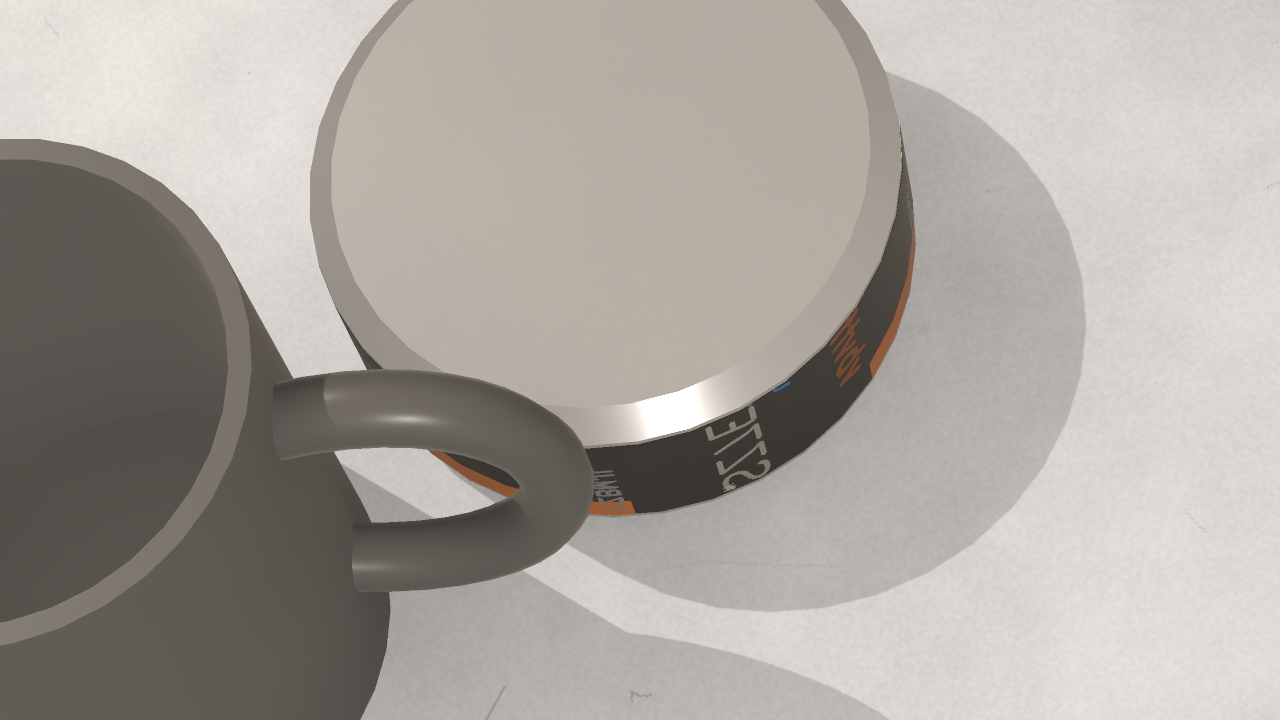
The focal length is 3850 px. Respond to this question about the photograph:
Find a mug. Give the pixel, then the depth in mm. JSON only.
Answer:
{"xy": [263, 503], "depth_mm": 488}

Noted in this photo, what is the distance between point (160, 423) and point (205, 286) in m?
0.07

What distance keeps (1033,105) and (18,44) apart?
0.523 feet

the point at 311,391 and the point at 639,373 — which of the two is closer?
the point at 311,391

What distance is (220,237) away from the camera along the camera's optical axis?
1.923ft

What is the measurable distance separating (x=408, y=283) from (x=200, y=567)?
0.243 feet

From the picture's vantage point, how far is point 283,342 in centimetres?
57.7

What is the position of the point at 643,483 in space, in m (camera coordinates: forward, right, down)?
(0.542, 0.000, 0.017)

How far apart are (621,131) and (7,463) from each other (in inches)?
4.13

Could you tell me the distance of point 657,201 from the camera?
539mm

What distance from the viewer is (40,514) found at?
567 mm

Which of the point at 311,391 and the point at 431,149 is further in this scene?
the point at 431,149

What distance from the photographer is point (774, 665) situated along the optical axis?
1.791ft

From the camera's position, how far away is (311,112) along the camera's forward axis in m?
0.59

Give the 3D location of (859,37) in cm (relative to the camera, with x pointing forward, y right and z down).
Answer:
(54.8, 3.1, -4.6)

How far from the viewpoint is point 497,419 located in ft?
1.61

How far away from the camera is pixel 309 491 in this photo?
508mm
